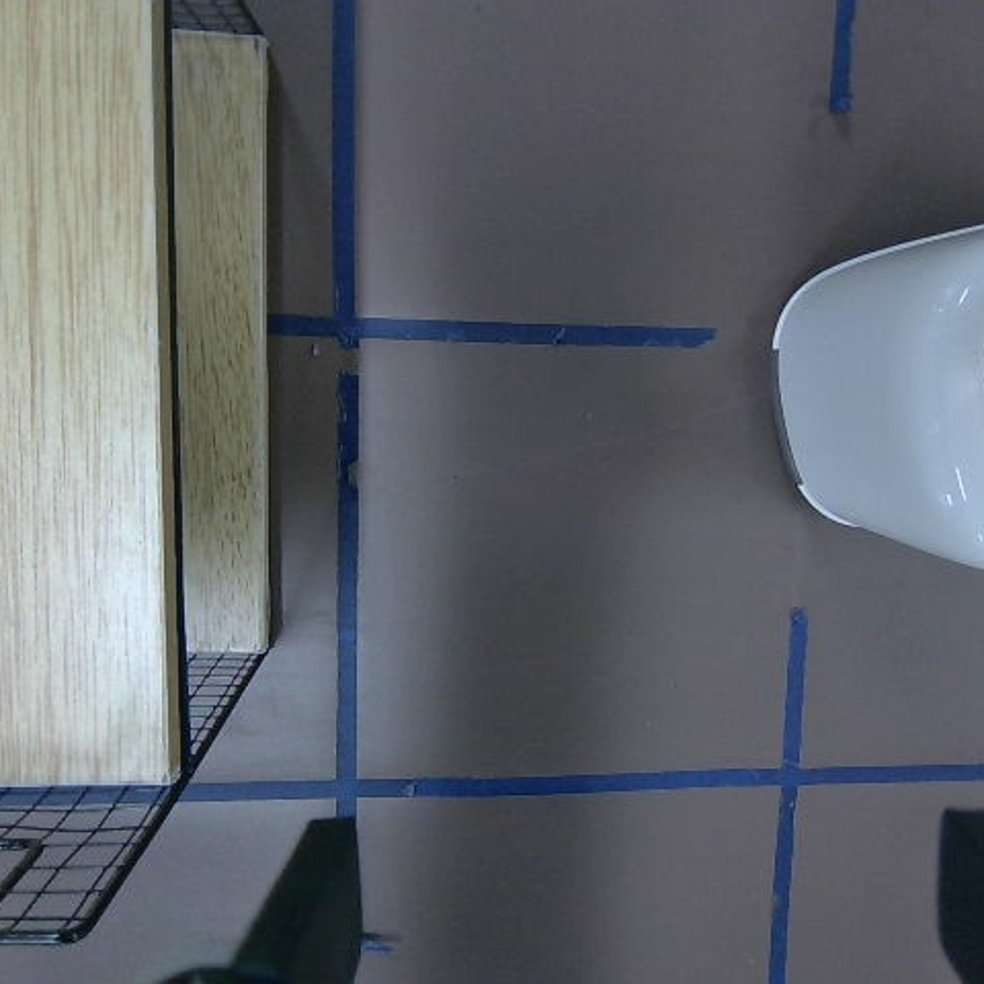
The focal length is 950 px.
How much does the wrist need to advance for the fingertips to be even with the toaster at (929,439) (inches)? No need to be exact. 7 in
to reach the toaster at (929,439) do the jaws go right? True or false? true
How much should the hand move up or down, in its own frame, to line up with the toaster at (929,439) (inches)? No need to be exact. up by 2 in
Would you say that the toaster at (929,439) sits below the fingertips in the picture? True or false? false
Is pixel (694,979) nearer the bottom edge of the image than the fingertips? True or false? true
